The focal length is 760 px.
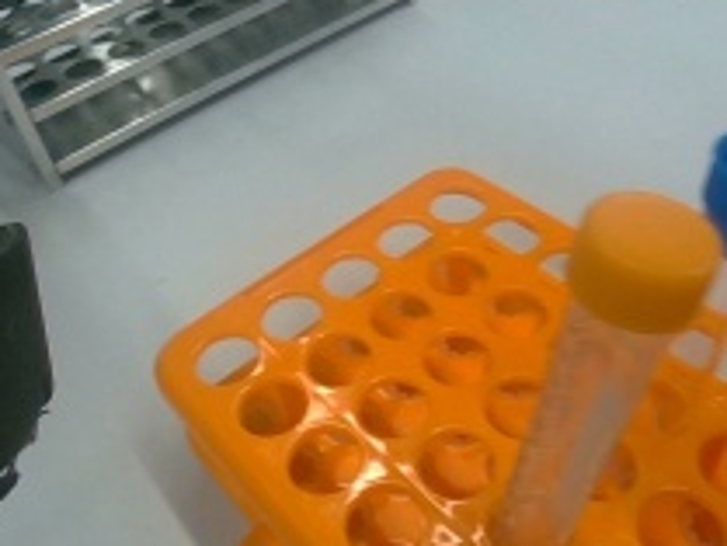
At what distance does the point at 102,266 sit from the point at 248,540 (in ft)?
0.520

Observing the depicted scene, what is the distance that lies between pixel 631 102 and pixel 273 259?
7.37 inches

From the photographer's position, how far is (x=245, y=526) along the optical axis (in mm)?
226

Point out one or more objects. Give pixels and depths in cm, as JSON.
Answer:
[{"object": "orange-capped tube", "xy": [600, 359], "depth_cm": 11.9}]

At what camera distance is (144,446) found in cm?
25.1

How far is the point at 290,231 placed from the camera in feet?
1.049

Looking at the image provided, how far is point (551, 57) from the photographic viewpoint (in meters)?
0.394

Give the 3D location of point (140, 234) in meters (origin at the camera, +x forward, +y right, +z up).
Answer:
(0.331, -0.098, 0.017)

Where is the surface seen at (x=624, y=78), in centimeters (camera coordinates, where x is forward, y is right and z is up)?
(37.2, 13.0, 9.7)

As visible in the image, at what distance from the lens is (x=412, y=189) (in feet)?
0.828

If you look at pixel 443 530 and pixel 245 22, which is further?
pixel 245 22

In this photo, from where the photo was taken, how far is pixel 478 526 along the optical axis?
16.7cm

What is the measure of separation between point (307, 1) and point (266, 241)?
16.9cm

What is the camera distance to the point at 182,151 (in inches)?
14.67

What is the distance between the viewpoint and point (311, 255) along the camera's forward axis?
0.234 meters

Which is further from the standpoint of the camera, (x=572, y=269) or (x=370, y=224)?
(x=370, y=224)

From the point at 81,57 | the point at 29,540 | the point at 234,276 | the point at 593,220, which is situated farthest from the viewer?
the point at 81,57

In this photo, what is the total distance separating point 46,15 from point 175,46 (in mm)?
59
